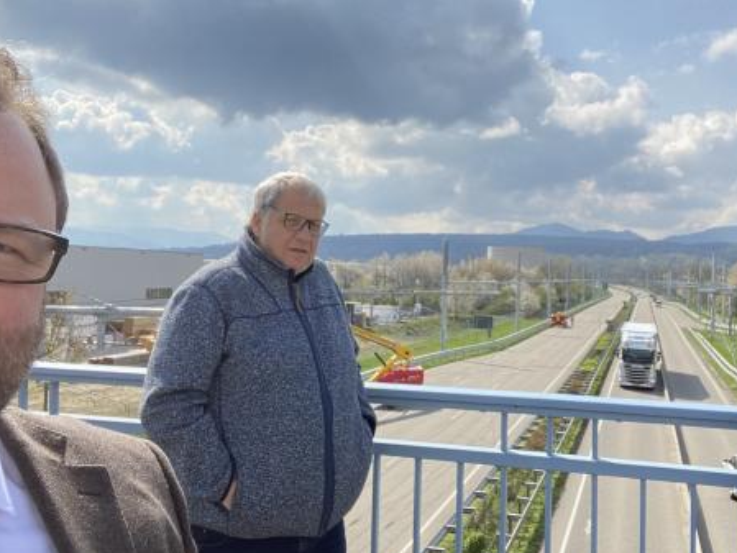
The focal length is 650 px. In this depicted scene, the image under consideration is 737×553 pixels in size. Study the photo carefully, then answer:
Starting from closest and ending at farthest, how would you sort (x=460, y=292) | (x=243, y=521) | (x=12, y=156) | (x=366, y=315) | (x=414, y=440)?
(x=12, y=156), (x=243, y=521), (x=414, y=440), (x=366, y=315), (x=460, y=292)

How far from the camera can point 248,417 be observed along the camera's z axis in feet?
6.18

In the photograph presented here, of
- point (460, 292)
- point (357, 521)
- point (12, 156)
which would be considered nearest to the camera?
point (12, 156)

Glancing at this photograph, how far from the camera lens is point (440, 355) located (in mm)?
27108

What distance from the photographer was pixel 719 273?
929 inches

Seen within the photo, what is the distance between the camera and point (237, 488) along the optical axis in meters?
1.83

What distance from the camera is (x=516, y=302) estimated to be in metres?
40.6

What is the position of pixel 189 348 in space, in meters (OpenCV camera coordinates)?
(-0.51, 0.21, 1.88)

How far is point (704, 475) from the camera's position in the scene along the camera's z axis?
1.94 m

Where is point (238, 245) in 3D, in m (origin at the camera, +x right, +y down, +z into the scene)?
(-0.42, -0.10, 2.15)

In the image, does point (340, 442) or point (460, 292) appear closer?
point (340, 442)

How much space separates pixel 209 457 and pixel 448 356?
29.7m

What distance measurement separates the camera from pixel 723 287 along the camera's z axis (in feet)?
62.0

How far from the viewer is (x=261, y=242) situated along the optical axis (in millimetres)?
2109

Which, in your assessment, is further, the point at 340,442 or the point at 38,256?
the point at 340,442

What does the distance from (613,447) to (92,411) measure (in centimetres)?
1585

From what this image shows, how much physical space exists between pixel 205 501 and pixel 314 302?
668 mm

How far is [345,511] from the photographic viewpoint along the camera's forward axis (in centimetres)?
201

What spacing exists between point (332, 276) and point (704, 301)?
34.5 metres

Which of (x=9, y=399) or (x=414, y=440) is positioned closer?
(x=9, y=399)

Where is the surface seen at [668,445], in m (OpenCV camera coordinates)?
(8.06, 4.53, 17.11)

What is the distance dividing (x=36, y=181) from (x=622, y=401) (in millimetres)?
1806

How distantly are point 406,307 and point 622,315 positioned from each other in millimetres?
39348
